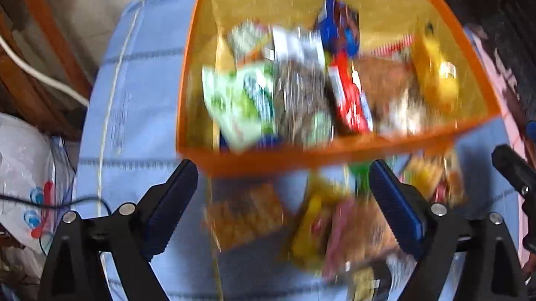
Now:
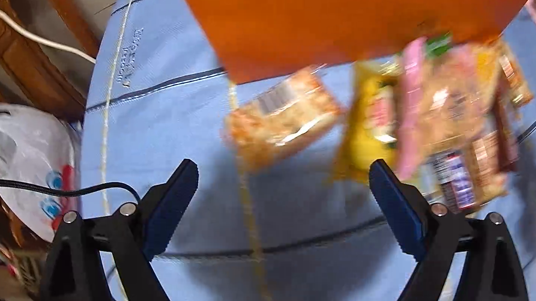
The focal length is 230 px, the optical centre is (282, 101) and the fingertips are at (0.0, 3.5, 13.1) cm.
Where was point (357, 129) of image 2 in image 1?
[300, 231]
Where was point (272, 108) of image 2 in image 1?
[239, 213]
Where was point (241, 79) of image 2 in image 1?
[218, 176]
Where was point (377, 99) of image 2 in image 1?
[318, 216]
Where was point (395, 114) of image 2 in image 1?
[329, 229]
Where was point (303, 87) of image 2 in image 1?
[264, 200]
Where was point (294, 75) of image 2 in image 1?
[259, 190]
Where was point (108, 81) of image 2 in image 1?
[101, 141]
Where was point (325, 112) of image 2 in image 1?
[276, 220]
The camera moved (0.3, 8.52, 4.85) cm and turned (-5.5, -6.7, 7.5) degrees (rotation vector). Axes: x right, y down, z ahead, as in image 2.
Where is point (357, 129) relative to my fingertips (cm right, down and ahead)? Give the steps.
Match in image 1: (300, 231)
Lens distortion: too large to triangulate
Estimated depth ≈ 15.4 cm
Right of the camera ≈ 5.2 cm
Down from the camera ≈ 2.0 cm
Offset = (right, down, depth) − fingertips = (5.2, 2.0, 15.4) − (0.0, 3.5, 13.1) = (5.2, -1.5, 2.3) cm
Between the fingers? no
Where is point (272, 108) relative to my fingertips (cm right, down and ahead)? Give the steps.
Match in image 1: (239, 213)
Lens distortion: too large to triangulate
Estimated depth ≈ 16.3 cm
Right of the camera = (x − centre x) × depth ÷ focal length = (272 − 282) × 16.3 ÷ 230 = -0.7 cm
Down from the camera = (y − centre y) × depth ÷ focal length = (108 − 101) × 16.3 ÷ 230 = 0.5 cm
Offset = (right, down, depth) − fingertips = (-0.7, 0.5, 16.3) − (0.0, 3.5, 13.1) = (-0.7, -3.0, 3.2) cm
Between the fingers? no
